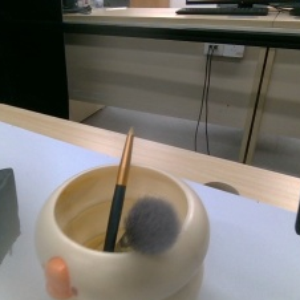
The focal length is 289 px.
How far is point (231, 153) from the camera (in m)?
1.55
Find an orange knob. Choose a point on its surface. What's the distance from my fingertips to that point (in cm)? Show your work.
Where the fingertips would meet: at (153, 175), depth ≈ 11.2 cm
Orange knob: at (57, 278), depth ≈ 13.7 cm
Forward = object depth - fingertip depth = 13.7 - 11.2 = 2.5 cm
Right of the fingertips ≈ -4.4 cm
Down from the fingertips ≈ 5.1 cm
Straight-line distance = √(forward² + right² + down²) = √(2.5² + (-4.4)² + 5.1²) = 7.2 cm
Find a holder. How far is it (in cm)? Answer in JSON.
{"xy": [122, 264], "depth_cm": 13.3}
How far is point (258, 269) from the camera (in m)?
0.24
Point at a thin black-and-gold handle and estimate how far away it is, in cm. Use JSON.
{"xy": [119, 193], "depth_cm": 17.9}
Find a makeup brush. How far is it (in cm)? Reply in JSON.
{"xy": [153, 225], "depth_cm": 11.8}
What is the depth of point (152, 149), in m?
0.46
